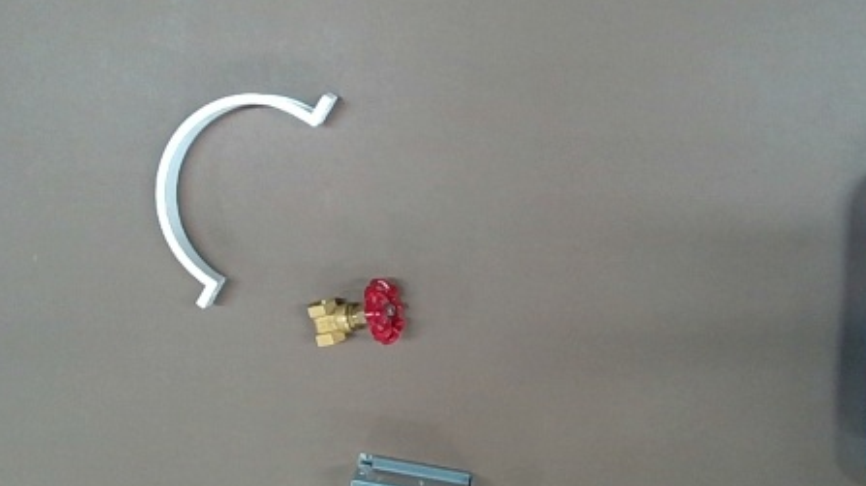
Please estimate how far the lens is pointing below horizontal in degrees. about 82 degrees
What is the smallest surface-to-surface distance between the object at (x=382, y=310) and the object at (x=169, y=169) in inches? about 2.7 inches
